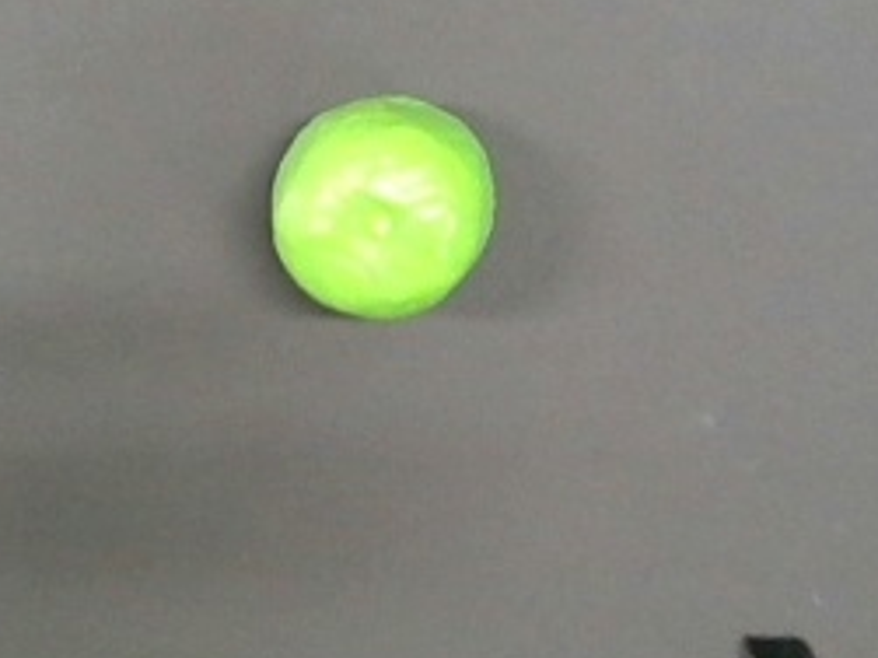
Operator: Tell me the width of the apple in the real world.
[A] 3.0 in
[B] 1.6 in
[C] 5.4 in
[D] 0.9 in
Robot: A
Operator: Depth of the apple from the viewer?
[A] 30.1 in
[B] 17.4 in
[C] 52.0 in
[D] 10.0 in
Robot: B
